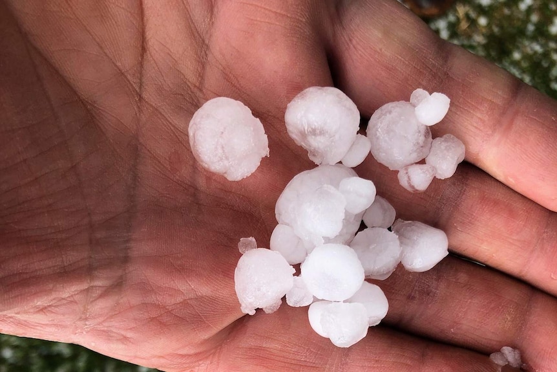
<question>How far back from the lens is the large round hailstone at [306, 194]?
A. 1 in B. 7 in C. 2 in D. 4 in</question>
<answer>B</answer>
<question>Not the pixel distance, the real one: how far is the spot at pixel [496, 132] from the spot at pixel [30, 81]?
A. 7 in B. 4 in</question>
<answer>B</answer>
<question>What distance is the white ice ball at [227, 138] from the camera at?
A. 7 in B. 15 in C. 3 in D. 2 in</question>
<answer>A</answer>
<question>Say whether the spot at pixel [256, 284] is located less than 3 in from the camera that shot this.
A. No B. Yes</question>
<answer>A</answer>
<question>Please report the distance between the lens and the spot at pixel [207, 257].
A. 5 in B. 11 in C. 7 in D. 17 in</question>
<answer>C</answer>
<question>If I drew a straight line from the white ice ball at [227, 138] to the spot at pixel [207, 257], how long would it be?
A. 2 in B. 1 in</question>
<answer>B</answer>
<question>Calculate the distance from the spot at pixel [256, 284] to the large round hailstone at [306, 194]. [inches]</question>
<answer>1 in</answer>
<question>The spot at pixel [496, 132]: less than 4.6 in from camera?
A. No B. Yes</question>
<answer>A</answer>
